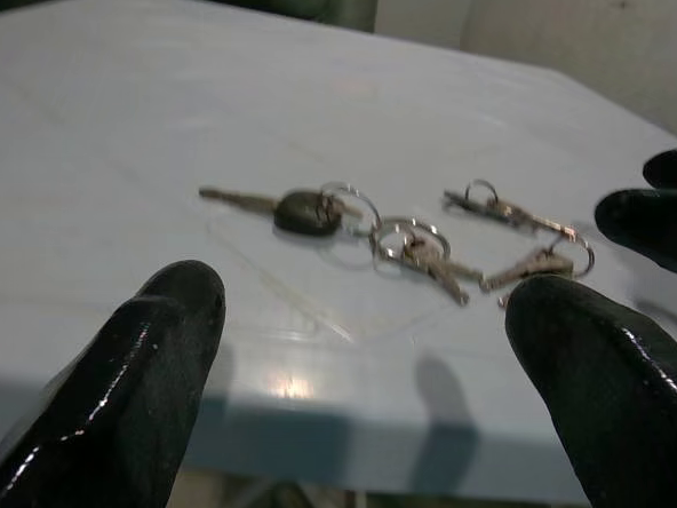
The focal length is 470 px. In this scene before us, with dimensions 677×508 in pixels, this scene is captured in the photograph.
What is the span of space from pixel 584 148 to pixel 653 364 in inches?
17.55

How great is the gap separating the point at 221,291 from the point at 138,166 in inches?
7.22

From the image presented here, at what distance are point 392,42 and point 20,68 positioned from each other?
587mm

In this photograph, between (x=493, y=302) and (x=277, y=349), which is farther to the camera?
(x=493, y=302)

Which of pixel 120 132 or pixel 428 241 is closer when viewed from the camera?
pixel 428 241

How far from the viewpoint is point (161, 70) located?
0.404 meters

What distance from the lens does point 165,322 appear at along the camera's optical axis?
7.3cm

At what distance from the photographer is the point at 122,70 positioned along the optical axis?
1.261ft

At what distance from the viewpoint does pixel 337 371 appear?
0.161 m

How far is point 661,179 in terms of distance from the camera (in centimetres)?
22.3

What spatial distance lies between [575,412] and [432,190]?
8.92 inches

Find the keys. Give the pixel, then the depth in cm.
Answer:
(303, 212), 22.9 cm

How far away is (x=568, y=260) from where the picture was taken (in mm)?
247

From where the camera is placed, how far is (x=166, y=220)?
216mm

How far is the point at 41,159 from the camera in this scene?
0.241m

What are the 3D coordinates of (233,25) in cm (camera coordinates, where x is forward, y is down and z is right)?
(64.7, -32.0, -14.7)

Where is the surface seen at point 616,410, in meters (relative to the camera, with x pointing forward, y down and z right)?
(0.069, 0.023, 0.041)

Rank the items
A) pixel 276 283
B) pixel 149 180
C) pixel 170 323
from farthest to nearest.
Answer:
pixel 149 180 > pixel 276 283 > pixel 170 323
